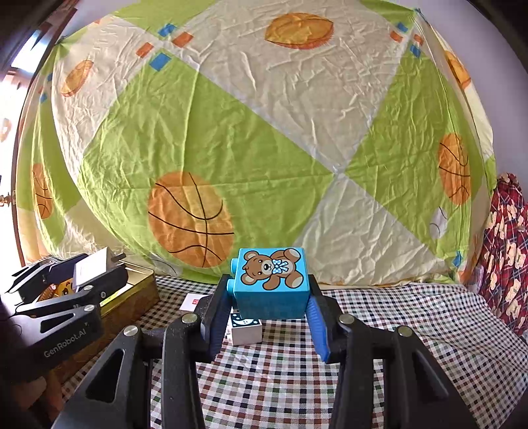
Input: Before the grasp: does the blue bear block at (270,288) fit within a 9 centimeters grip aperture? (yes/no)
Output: Yes.
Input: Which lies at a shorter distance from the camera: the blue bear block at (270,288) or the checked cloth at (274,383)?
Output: The blue bear block.
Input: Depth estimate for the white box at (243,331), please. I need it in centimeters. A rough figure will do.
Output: Approximately 22 centimeters.
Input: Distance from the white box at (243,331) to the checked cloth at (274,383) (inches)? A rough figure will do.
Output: Approximately 3 inches.
